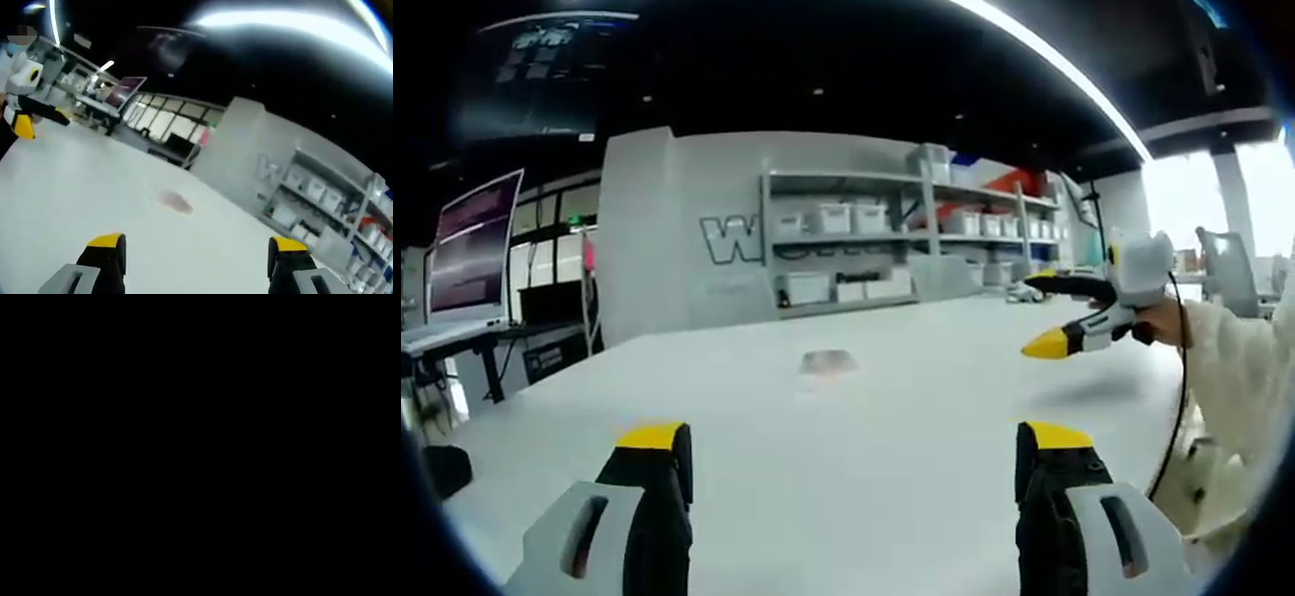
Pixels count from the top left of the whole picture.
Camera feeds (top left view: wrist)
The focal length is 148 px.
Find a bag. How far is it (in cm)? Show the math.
Location: (175, 201)
Edges: (160, 194), (192, 209)
Size in the image = √((192 − 160)² + (209 − 194)²) = 35 px
Real size ≈ 10.8 cm
Distance = focal length × real size ÷ size in the image = 148 × 10.8 ÷ 35 = 45.7 cm
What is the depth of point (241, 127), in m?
2.85
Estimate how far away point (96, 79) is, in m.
3.76
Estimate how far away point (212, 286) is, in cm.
16.7
